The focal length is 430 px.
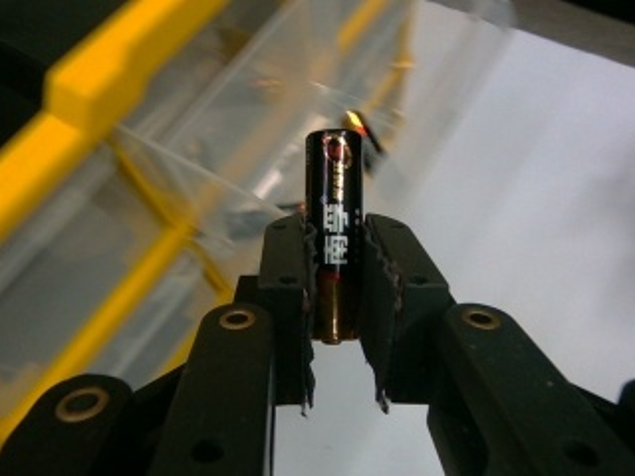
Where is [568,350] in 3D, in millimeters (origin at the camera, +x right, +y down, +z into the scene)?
(221, 99, 391)

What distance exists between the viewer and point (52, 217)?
5.50 inches

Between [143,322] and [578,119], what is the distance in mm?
500

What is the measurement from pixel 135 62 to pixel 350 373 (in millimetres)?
321

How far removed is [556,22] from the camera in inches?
55.00

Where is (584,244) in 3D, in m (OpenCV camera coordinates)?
(0.259, 0.007, 0.432)

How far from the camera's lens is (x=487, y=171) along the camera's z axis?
1.545 ft

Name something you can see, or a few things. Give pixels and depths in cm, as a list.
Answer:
- black AA battery [336, 169]: 8.8 cm

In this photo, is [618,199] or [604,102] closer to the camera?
[618,199]

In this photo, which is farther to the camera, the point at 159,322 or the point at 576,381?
the point at 576,381

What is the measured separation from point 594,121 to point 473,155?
0.141 meters

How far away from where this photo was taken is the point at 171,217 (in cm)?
21.2

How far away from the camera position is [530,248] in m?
0.433

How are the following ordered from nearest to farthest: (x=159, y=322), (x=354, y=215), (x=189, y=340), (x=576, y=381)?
(x=354, y=215) → (x=159, y=322) → (x=189, y=340) → (x=576, y=381)

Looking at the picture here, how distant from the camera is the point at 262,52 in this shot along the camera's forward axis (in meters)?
0.182

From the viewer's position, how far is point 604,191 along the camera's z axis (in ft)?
1.491

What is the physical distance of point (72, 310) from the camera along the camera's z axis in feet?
0.612

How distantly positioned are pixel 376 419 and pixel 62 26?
0.353m
